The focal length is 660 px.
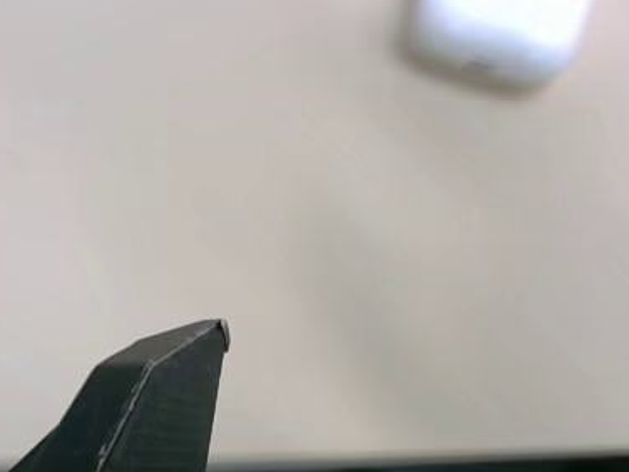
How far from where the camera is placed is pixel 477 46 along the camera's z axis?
20.8cm

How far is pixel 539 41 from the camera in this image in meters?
0.20

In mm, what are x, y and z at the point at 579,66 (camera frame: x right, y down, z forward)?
(82, -53, 202)

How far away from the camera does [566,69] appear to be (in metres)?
0.20

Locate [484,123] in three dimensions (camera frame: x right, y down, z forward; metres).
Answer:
(0.052, -0.035, 0.202)

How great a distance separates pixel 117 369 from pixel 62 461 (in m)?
0.01

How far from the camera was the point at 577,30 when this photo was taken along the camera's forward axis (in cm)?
20.4

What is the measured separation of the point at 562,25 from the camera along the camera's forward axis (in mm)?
205

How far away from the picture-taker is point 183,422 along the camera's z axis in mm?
82

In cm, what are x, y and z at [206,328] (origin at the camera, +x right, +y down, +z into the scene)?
(-1.5, 1.4, 9.7)

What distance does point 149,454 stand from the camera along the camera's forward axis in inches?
2.79

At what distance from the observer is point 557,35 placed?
0.670 feet

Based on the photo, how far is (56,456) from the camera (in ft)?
0.21
